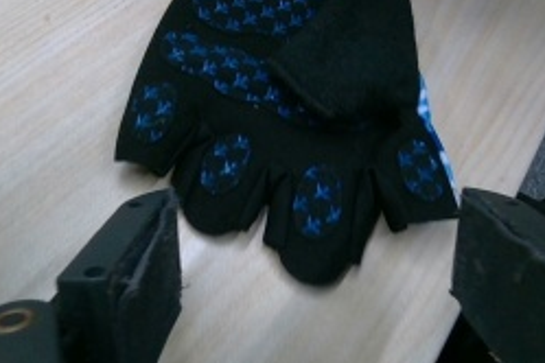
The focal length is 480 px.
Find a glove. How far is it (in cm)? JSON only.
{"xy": [276, 92], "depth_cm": 13.6}
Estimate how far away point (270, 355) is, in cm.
10.9
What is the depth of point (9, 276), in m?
0.11
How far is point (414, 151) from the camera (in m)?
0.13
